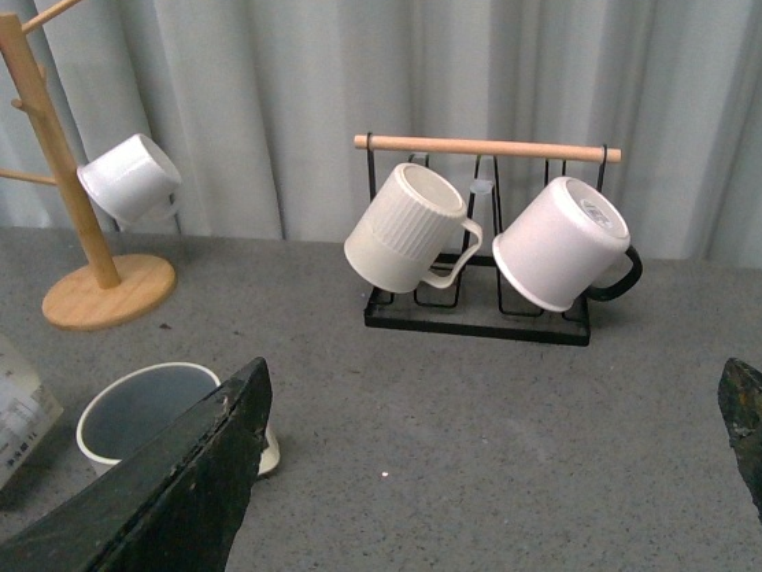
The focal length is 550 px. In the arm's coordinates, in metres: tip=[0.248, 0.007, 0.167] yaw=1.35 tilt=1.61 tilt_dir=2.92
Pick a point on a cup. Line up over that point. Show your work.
Cup: pixel (415, 211)
Going straight down, the gripper lands: below the picture
Offset right in the picture ≈ -0.034 m
Offset up in the picture ≈ 0.350 m
Picture right, in the arm's axes = (cos(yaw), sin(yaw)) = (cos(1.35), sin(1.35)) = (0.219, 0.976)
Picture up, in the arm's axes = (-sin(yaw), cos(yaw)) = (-0.976, 0.219)
Move = offset right * picture right + offset up * picture up = -0.034 * (0.219, 0.976) + 0.350 * (-0.976, 0.219) = (-0.349, 0.043) m
Target = tip + move = (0.248, 0.007) + (-0.349, 0.043) = (-0.101, 0.050) m
Distance to move = sqrt((-0.349)^2 + 0.043^2) = 0.352 m
Lined up before moving (within 0.02 m)? 0.352 >= 0.02, so no
